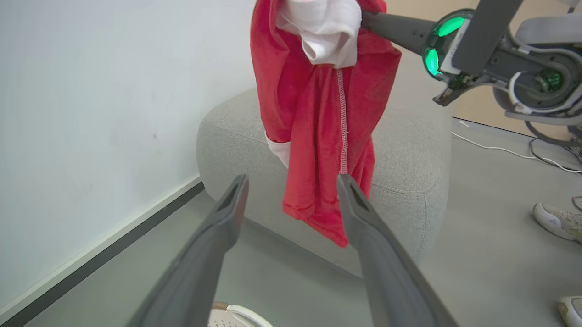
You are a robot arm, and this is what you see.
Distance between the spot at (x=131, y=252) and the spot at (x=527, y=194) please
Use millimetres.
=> about 1360 mm
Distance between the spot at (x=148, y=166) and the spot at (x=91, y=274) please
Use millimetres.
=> about 299 mm
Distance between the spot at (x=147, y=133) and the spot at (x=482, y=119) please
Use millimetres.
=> about 1612 mm
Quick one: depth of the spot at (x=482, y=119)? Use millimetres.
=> about 1230 mm
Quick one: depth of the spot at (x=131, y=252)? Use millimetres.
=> about 565 mm
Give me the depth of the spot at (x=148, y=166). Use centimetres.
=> about 57.2 cm
